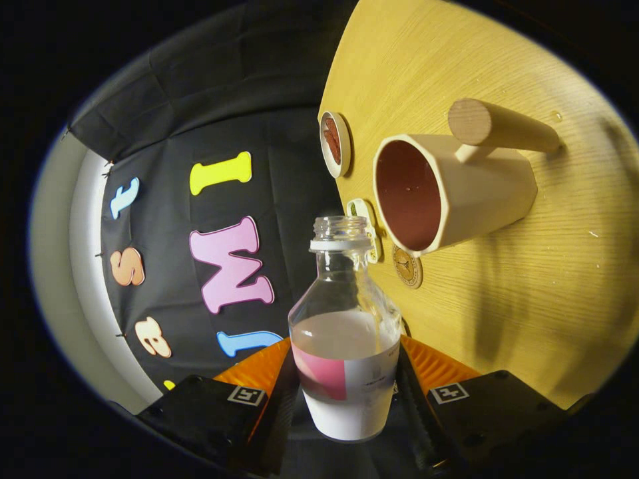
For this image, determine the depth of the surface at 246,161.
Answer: approximately 80.2 cm
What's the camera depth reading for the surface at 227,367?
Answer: approximately 67.4 cm
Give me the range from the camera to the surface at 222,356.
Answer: approximately 68.0 cm
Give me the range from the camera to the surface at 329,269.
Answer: approximately 10.8 cm
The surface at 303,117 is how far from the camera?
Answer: approximately 85.4 cm
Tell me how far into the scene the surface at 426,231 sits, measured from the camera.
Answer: approximately 14.8 cm
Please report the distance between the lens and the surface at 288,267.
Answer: approximately 74.6 cm
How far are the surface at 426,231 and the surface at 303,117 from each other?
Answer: approximately 96.4 cm
